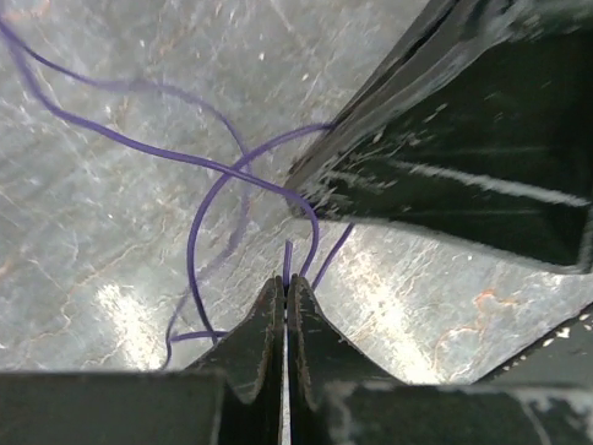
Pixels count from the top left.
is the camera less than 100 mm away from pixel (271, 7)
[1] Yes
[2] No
2

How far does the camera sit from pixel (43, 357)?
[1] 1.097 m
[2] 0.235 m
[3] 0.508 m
2

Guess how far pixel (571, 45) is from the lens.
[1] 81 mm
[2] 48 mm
1

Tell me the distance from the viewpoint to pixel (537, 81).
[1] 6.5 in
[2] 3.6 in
2

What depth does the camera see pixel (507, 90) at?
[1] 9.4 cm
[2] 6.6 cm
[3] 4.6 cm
1

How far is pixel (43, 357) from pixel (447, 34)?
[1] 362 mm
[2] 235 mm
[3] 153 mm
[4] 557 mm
2

